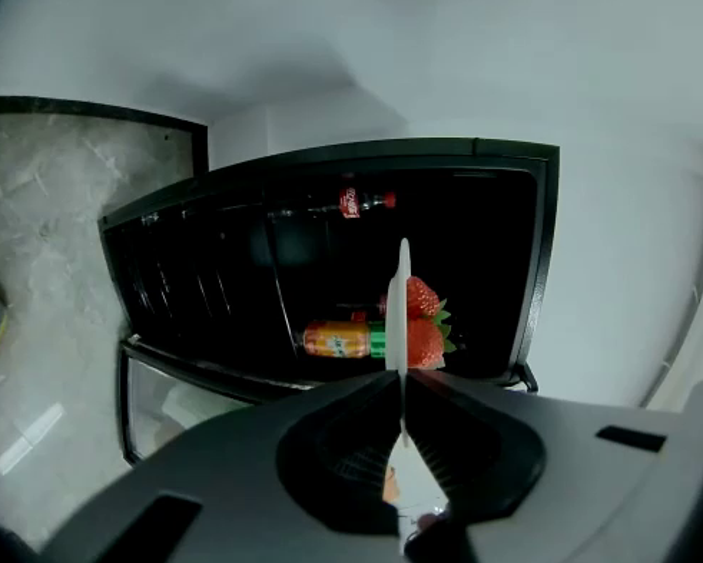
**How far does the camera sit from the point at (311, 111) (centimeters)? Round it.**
It's roughly 61 cm from the lens.

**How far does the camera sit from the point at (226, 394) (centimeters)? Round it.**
It's roughly 39 cm from the lens.

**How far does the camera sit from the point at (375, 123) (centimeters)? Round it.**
It's roughly 57 cm from the lens.

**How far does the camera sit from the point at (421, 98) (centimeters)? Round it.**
It's roughly 50 cm from the lens.

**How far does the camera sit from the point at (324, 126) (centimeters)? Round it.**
It's roughly 62 cm from the lens.

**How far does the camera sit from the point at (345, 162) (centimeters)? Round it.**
It's roughly 24 cm from the lens.

